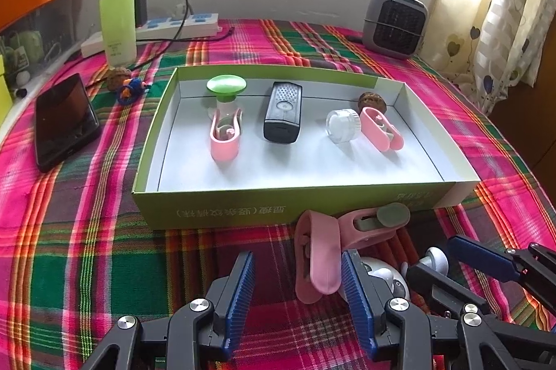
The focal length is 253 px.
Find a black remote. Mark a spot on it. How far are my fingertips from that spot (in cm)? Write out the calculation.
Where the fingertips would meet: pixel (297, 257), depth: about 13.1 cm
Black remote: pixel (283, 112), depth: about 18.7 cm
Forward = object depth - fingertip depth = 18.7 - 13.1 = 5.6 cm
Right of the fingertips: about -1.1 cm
Down from the fingertips: about -9.6 cm
Total distance = sqrt(forward^2 + right^2 + down^2) = sqrt(5.6^2 + (-1.1)^2 + (-9.6)^2) = 11.2 cm
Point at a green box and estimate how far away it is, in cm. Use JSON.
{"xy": [281, 210], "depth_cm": 14.0}
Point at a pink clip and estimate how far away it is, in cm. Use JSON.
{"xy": [316, 258], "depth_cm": 12.6}
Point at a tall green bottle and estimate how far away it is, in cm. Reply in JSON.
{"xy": [118, 16], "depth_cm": 19.6}
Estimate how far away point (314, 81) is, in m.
0.234
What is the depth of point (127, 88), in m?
0.197
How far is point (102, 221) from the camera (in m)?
0.130
